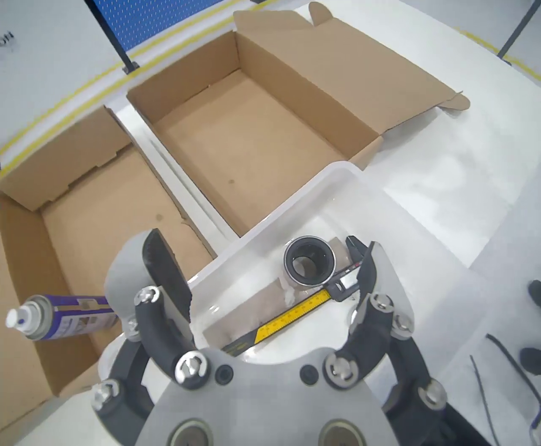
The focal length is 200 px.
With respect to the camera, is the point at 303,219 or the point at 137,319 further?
the point at 303,219

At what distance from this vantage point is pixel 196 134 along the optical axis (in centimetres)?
34.2

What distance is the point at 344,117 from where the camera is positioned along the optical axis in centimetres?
26.8

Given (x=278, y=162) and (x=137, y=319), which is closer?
(x=137, y=319)

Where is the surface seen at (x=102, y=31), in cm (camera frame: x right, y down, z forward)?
(-129.2, -157.2, 139.9)

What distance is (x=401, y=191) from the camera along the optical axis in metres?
0.291

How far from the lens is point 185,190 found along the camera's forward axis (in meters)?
0.313

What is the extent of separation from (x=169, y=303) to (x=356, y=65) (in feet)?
1.447

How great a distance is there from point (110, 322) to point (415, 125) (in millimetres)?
543

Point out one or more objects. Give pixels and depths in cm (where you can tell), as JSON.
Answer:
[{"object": "metal sleeve", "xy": [309, 262]}, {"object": "caliper", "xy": [295, 312], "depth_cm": 24.3}, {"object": "spray can", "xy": [59, 316], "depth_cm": 18.2}, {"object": "clear bin", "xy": [292, 202]}]

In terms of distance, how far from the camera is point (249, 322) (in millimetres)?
250

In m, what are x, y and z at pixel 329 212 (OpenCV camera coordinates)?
(0.089, -0.028, 0.288)

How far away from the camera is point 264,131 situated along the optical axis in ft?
1.100

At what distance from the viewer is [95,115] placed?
284mm

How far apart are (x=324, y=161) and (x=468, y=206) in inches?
8.68

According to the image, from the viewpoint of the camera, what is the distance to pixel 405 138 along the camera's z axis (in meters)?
0.317

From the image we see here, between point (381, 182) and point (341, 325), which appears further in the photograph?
point (381, 182)

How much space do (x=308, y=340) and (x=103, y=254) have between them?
311 millimetres
